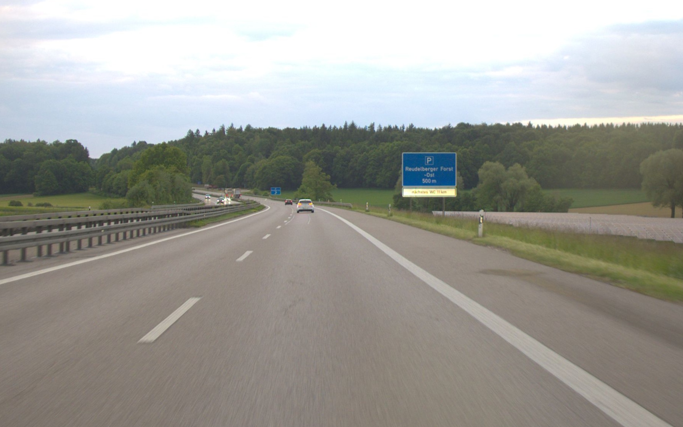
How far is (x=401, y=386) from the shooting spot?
10.4 meters

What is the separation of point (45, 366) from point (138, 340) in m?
2.11

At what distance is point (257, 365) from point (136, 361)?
113 cm

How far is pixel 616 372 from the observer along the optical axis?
11.3 meters

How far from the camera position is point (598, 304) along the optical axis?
1816cm

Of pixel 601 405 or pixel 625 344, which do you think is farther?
pixel 625 344

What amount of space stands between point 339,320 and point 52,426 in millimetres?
7686

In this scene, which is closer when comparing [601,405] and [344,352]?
[601,405]

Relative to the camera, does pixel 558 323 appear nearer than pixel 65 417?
No

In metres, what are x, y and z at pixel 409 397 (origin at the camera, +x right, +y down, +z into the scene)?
(0.51, 1.37, 9.82)

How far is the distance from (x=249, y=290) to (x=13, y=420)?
1206cm

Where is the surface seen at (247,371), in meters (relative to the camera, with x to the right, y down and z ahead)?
(-0.82, 1.36, 11.35)

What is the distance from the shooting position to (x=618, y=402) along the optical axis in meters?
9.76

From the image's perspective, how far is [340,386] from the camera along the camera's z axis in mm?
10433

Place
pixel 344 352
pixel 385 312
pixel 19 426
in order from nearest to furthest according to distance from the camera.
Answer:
1. pixel 19 426
2. pixel 344 352
3. pixel 385 312

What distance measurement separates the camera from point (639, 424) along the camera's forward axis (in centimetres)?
880

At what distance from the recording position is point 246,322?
15590 millimetres

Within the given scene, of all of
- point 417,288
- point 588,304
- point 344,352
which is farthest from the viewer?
point 417,288

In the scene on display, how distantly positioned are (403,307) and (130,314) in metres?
3.66

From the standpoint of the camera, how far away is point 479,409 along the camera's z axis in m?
9.36

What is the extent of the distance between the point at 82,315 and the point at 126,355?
14.8ft

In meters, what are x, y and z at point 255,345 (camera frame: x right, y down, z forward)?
(-0.88, 1.34, 13.33)

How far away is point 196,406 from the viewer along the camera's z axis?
30.7 ft
